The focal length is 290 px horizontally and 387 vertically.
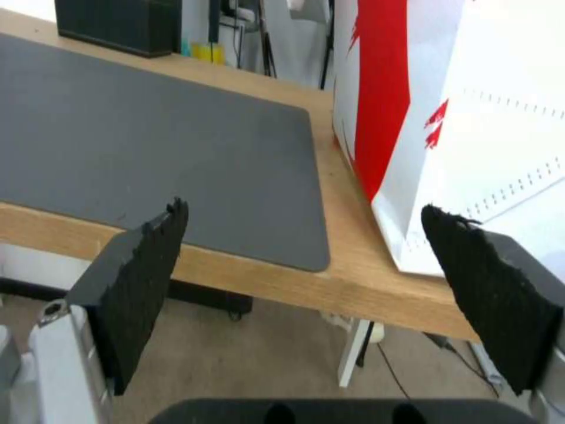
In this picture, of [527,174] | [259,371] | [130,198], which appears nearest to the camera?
[527,174]

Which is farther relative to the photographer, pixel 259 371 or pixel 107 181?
pixel 259 371

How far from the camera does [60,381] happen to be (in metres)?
0.058

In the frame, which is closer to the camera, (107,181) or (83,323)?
(83,323)

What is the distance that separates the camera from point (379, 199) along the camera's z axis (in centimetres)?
21.9

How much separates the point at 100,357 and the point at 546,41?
237 mm

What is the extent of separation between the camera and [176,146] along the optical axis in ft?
1.001

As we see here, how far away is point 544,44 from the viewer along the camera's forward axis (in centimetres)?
15.9

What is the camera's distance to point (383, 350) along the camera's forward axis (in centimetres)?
121.6

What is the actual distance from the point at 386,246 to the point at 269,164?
0.476 feet

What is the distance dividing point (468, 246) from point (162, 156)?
0.265 m

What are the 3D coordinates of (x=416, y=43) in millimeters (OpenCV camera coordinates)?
(87, -81, 183)

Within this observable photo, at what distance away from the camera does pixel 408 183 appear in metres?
0.195

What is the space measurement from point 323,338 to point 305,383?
204mm

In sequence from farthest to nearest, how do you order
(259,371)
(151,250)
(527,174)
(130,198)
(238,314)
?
(238,314) → (259,371) → (130,198) → (527,174) → (151,250)

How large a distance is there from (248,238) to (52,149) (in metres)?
0.193

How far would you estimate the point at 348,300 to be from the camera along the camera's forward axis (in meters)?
0.191

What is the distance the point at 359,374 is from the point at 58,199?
112.6cm

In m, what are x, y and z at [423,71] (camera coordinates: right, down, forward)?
(0.091, -0.067, 0.181)

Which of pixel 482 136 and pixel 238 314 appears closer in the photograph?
pixel 482 136

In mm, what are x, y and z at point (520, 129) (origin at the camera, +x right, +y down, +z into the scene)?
(144, -36, 170)

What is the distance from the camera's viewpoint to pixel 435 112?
0.179 metres

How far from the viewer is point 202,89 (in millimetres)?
511
